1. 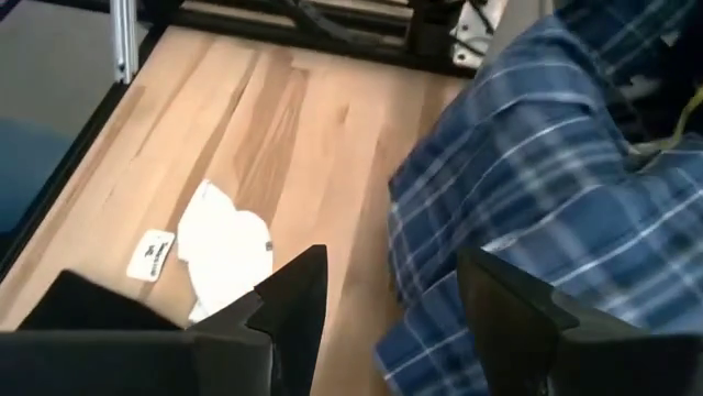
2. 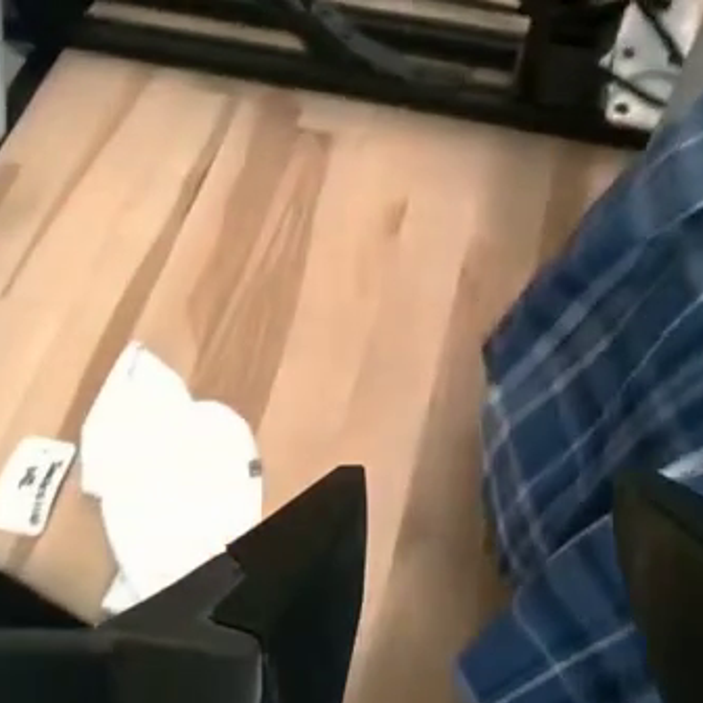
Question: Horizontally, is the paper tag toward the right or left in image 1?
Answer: left

